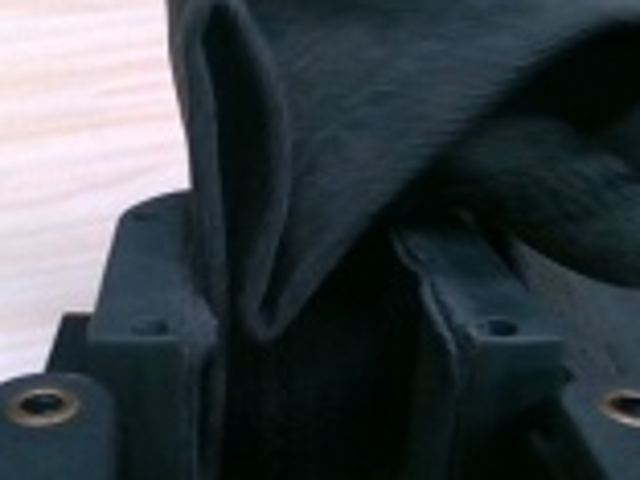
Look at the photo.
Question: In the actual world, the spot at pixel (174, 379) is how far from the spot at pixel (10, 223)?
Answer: 9 in

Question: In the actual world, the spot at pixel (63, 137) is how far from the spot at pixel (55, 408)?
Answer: 11 in

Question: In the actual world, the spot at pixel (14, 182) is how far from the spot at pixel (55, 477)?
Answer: 11 in

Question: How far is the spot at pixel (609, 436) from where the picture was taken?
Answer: 3 in

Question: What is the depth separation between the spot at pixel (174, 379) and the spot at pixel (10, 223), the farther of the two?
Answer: 9 in

